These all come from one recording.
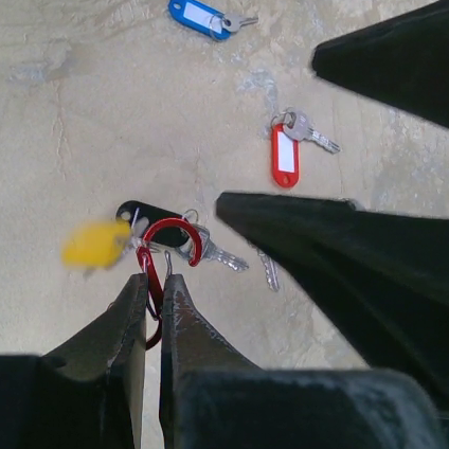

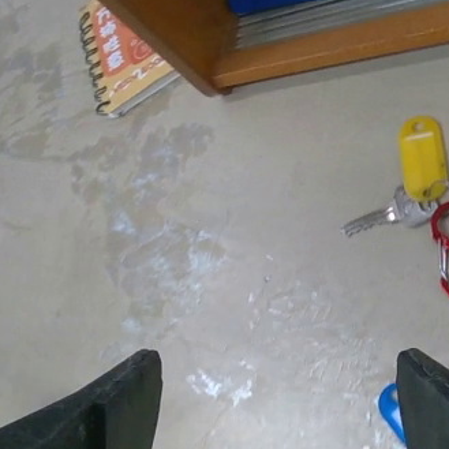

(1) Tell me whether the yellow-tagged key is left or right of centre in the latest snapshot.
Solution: right
